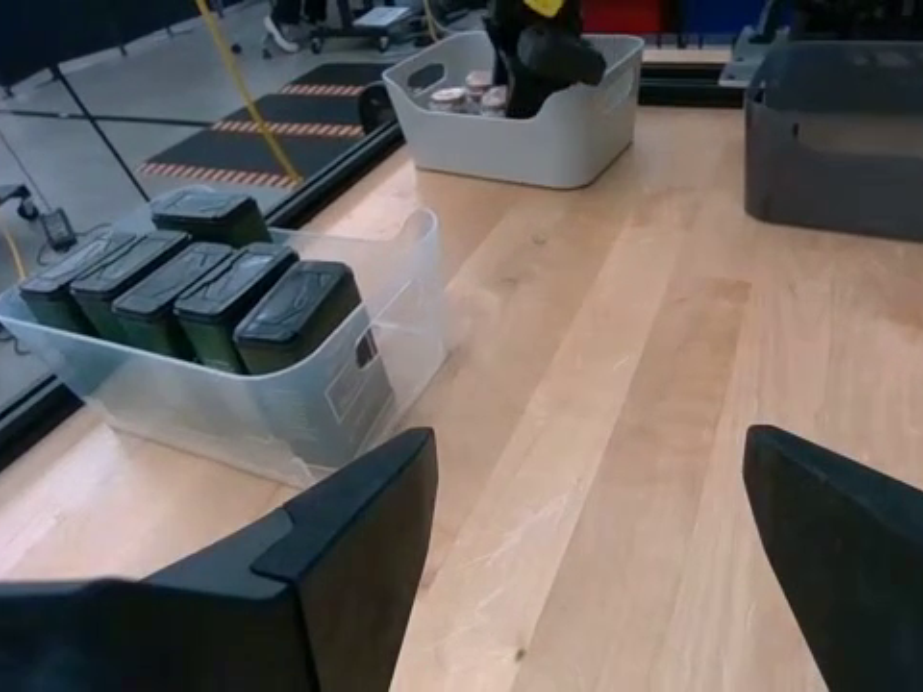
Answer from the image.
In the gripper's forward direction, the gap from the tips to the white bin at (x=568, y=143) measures 0.396 metres.
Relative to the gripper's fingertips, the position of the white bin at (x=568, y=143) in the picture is higher.
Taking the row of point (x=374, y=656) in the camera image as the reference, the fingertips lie above it.
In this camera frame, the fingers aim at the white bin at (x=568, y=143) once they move up.
